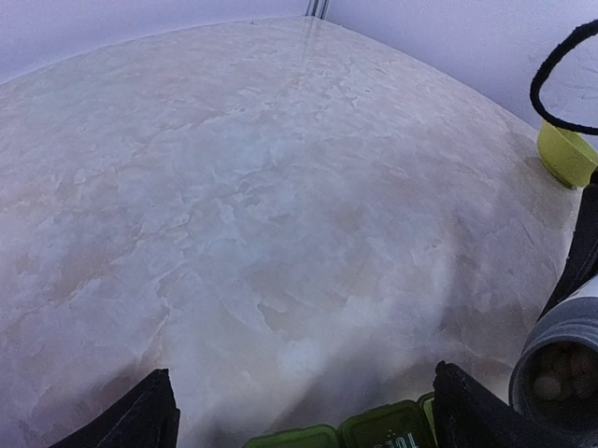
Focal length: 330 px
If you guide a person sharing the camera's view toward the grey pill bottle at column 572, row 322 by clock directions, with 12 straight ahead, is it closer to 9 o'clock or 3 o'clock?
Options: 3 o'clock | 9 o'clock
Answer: 3 o'clock
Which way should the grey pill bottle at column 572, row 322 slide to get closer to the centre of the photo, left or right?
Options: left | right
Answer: left
